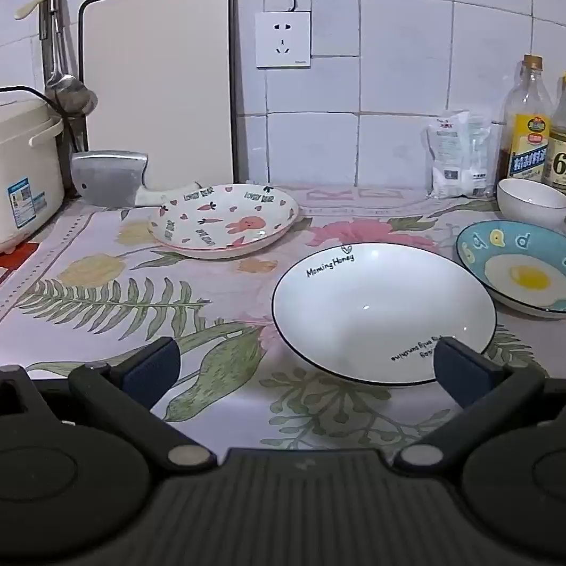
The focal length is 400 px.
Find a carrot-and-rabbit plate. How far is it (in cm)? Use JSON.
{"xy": [231, 220], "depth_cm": 55.6}
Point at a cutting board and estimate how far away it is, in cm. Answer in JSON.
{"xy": [154, 44], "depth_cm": 54.5}
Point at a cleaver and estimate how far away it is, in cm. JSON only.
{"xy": [107, 177], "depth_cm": 61.4}
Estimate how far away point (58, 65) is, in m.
0.55
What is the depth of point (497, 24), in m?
0.53
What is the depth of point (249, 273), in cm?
44.9
